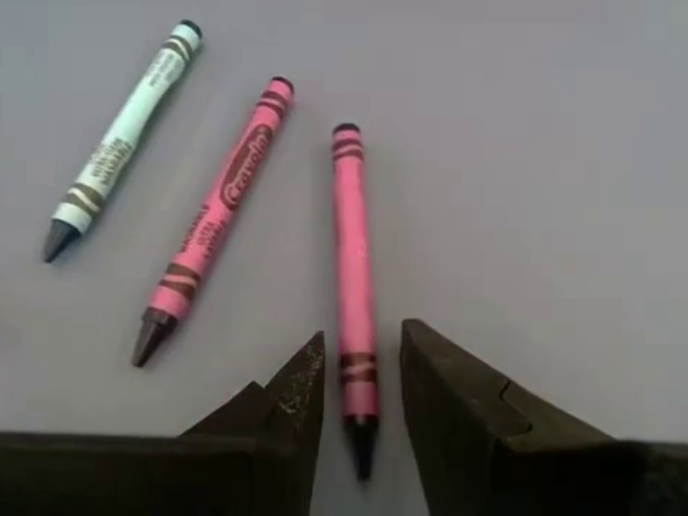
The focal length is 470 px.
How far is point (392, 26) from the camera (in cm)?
15.9
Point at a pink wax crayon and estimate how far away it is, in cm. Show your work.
Position in the image: (353, 255)
Edge pixels: (343, 123), (365, 478)
Size in the image = sqrt((365 - 343)**2 + (478 - 123)**2) = 356 px
True size ~ 8.7 cm
Depth = focal length * true size / size in the image = 470 * 8.7 / 356 = 11.5 cm
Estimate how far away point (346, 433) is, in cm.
9.9
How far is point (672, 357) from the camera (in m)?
0.109
